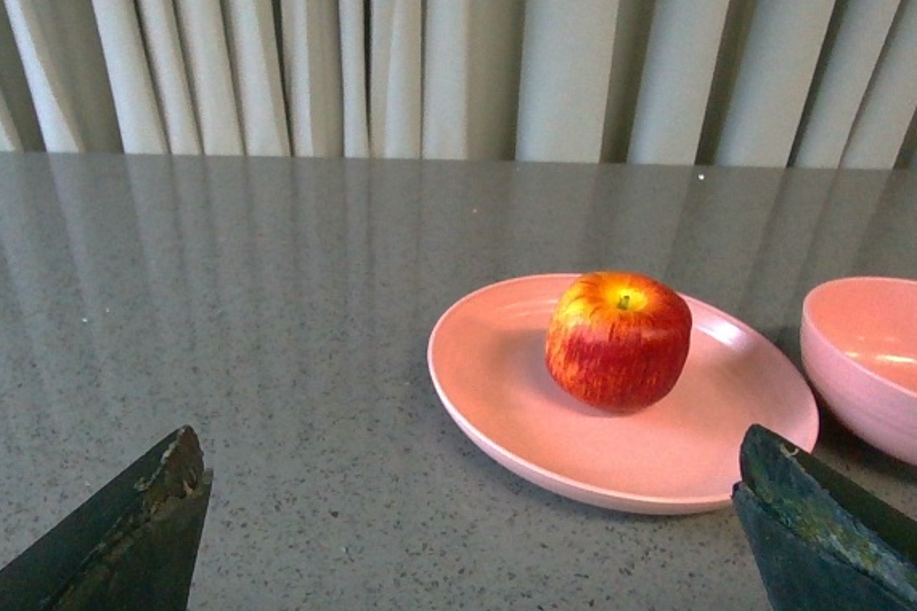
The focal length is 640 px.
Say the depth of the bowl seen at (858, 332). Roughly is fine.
about 365 mm
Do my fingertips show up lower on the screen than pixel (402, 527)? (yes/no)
no
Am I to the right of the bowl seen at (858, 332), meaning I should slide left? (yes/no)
no
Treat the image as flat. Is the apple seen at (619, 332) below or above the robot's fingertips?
above
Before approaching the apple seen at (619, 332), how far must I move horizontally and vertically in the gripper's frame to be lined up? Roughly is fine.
right 93 mm; down 94 mm
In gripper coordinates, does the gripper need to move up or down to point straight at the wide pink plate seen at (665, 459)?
down
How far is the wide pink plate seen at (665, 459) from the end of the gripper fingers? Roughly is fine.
about 245 mm
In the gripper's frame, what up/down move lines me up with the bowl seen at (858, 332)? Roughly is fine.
down 129 mm
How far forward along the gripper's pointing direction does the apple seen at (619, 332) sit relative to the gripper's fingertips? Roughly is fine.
about 176 mm
